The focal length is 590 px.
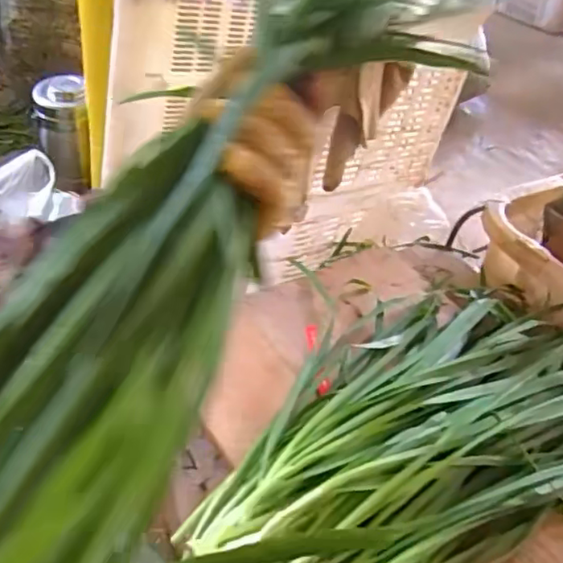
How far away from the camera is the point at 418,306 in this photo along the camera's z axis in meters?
0.631

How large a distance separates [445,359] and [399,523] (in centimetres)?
16.3

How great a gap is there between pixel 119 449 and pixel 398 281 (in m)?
0.507

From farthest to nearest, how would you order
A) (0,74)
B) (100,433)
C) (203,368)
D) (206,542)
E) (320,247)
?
(0,74), (320,247), (206,542), (203,368), (100,433)

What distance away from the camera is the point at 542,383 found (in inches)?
21.67

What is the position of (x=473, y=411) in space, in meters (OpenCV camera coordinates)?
(0.157, 0.105, 0.514)

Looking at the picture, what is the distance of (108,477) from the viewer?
214 mm

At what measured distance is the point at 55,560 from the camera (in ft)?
0.678

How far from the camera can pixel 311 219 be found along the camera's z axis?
0.764m

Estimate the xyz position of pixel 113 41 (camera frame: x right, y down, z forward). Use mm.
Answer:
(-288, -414, 952)

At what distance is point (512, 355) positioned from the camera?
58.0cm

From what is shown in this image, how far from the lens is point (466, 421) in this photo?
50.5cm

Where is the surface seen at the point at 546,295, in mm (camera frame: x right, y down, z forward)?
(291, 12, 683)

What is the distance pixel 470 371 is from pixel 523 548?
5.51 inches

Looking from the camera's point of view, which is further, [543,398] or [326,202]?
[326,202]

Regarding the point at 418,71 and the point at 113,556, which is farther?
the point at 418,71

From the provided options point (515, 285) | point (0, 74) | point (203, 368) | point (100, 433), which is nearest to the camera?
point (100, 433)

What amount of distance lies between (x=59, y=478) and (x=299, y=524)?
0.797 ft

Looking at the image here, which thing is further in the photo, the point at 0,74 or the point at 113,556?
the point at 0,74

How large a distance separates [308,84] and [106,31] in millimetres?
883

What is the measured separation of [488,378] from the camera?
550 millimetres

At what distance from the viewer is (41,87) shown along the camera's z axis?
1.125 m

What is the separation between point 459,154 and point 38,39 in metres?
1.108
